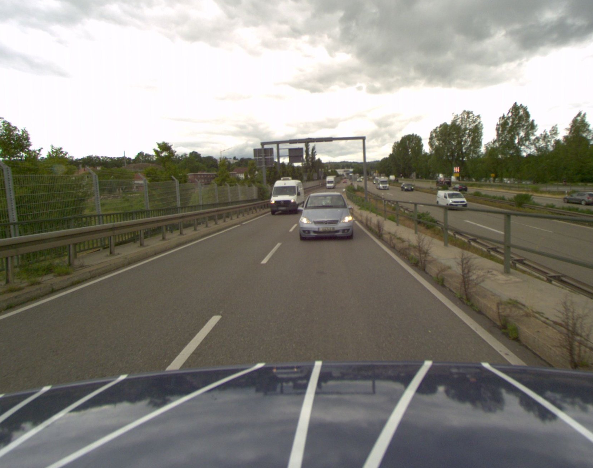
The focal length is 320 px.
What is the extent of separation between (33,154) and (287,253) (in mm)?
7370

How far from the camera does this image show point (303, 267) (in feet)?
24.5

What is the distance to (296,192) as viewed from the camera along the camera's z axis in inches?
952

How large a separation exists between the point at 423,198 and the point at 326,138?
21.1m

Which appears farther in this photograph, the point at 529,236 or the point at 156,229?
the point at 529,236

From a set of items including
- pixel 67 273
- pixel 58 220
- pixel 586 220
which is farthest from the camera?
pixel 586 220

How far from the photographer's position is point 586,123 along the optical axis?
54.5 m

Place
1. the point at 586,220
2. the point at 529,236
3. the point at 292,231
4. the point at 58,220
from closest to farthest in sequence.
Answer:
the point at 58,220, the point at 292,231, the point at 529,236, the point at 586,220

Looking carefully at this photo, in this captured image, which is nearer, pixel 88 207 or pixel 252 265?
pixel 252 265

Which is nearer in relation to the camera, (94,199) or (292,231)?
(94,199)

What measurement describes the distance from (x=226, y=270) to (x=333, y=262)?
8.15 ft

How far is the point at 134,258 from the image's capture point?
884 centimetres

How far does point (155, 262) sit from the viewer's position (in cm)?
892

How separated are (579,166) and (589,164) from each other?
3.35 metres

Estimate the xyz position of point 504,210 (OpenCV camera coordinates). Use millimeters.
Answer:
(21147, -2344, 31414)

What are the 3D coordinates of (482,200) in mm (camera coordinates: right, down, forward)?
(22586, -4002, 37510)

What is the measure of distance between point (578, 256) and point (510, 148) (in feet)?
235

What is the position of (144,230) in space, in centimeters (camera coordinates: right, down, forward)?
(-434, -13, 978)

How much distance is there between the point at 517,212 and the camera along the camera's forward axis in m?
29.6

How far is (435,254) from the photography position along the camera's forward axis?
742 cm

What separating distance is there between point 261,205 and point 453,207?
22630mm

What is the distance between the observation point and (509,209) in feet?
104

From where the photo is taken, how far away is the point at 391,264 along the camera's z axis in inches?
290
